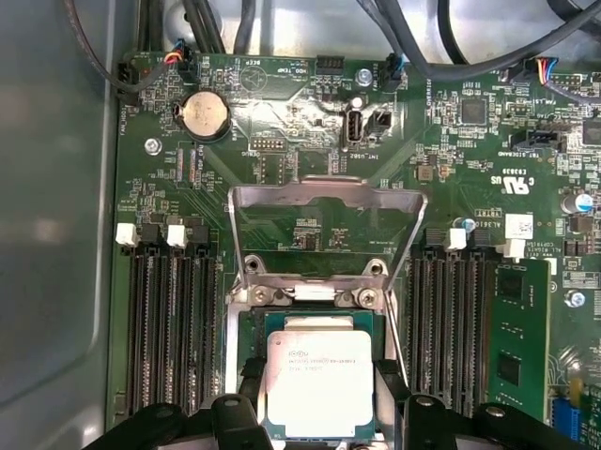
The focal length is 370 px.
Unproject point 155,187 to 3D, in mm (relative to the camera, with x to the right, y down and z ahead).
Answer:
(-64, -19, 167)

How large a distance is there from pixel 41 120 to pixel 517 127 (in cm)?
19.4

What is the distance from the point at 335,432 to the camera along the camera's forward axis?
0.152 meters

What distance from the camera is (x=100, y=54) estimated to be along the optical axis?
0.154 meters

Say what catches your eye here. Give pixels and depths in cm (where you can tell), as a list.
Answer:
- round silver coin battery (206, 114): 16.3 cm
- cpu cover (324, 194)

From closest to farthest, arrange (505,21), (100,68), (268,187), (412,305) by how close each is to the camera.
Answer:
(268,187)
(100,68)
(412,305)
(505,21)

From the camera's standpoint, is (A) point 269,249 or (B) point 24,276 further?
(A) point 269,249

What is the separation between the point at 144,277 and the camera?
16.2 centimetres

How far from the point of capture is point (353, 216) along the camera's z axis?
0.169 m

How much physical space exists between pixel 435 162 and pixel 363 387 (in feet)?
0.339

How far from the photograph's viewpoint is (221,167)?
0.168 m

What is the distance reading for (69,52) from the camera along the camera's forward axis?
0.439ft

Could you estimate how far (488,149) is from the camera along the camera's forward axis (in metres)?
0.171

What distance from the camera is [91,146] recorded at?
151 millimetres

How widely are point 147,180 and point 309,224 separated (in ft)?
0.247

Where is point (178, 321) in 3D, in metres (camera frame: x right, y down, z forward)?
(-0.052, 0.040, 0.163)

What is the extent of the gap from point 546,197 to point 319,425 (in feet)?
0.472

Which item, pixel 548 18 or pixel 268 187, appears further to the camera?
pixel 548 18
